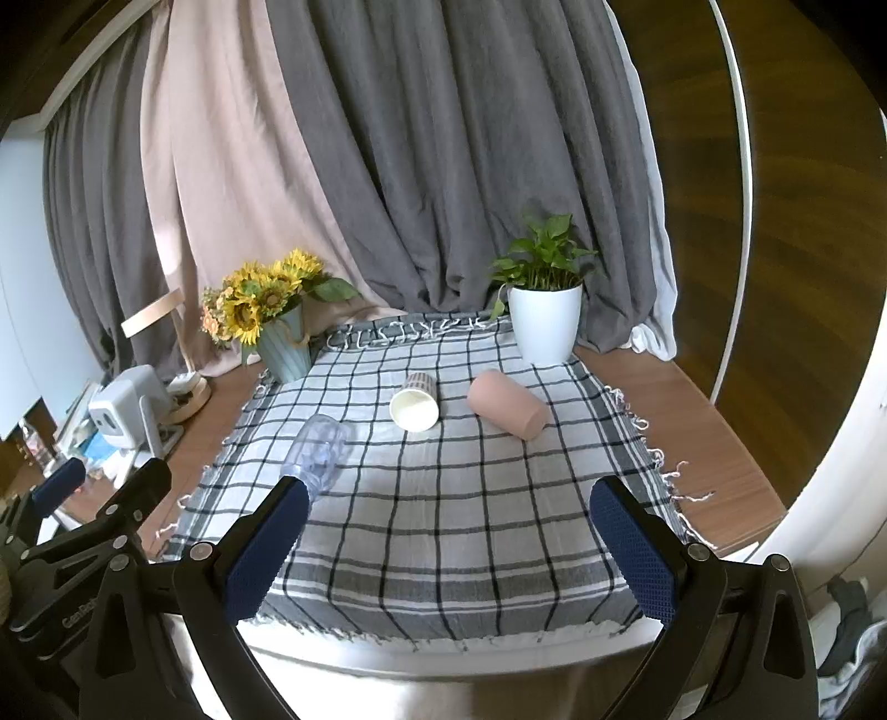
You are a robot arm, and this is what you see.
Would the pink cup at pixel (497, 398) be too wide to fit between fingers spread 10cm apart? Yes or no?
No.
Up or down in the image: which way must the checked cloth at pixel (457, 531) move to reach the white paper cup at pixel (414, 409)?
up
To bring the checked cloth at pixel (457, 531) over to the pink cup at pixel (497, 398), does the robot need to move it down or up in the image?
up
The checked cloth at pixel (457, 531) is fixed. To meet it, should the white plant pot at pixel (543, 318) go farther from the camera or closer to the camera? Reply with one of those two words.
closer
Can you tell me if the white plant pot at pixel (543, 318) is too wide for a gripper that opens to 24cm? Yes or no?
No.
Relative to the photo, should the white plant pot at pixel (543, 318) be pushed down or up so it arrives at the checked cloth at pixel (457, 531)?
down
